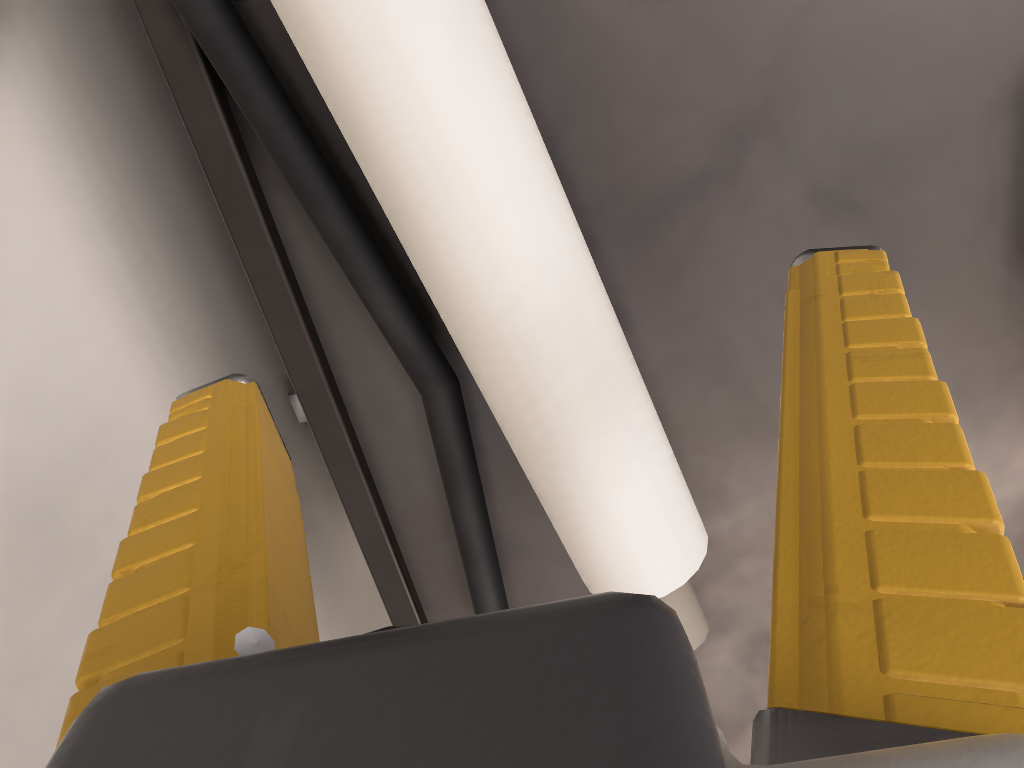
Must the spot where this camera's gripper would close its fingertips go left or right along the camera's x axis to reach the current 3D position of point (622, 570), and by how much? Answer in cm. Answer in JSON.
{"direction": "right", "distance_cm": 3.9}

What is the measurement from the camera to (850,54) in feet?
0.786

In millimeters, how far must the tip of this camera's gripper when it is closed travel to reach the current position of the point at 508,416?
80

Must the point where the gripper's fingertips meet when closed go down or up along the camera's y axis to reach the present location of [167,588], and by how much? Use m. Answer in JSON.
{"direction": "down", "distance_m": 0.032}

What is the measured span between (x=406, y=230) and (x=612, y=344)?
78 mm

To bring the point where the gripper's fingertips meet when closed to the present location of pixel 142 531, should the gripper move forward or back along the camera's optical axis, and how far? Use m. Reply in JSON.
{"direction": "back", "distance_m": 0.057}

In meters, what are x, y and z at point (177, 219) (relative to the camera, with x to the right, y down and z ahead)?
(-0.197, -0.097, 0.420)

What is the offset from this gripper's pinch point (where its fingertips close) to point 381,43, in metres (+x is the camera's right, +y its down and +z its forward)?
(-0.037, -0.085, 0.018)

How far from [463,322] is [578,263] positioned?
41 millimetres

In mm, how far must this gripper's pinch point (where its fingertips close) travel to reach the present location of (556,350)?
61

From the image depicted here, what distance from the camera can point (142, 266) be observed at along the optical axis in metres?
0.376

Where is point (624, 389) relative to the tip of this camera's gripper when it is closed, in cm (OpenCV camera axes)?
(3.6, 0.6, 7.6)

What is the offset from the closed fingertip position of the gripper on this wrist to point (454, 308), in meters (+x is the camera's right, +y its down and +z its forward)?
(-0.021, -0.020, 0.059)

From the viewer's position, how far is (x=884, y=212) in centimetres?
26.4

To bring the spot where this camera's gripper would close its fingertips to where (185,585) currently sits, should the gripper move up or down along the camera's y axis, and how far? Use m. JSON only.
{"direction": "down", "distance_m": 0.031}

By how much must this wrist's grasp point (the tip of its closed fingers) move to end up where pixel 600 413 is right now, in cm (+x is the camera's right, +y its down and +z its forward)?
(2.7, 1.4, 7.2)

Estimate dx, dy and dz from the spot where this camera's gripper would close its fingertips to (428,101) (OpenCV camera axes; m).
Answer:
(-0.025, -0.073, 0.025)

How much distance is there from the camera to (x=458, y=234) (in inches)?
8.31

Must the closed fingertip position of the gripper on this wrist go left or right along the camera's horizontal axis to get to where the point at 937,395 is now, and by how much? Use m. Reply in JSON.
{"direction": "right", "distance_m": 0.054}

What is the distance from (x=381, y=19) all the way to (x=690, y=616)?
0.253 meters
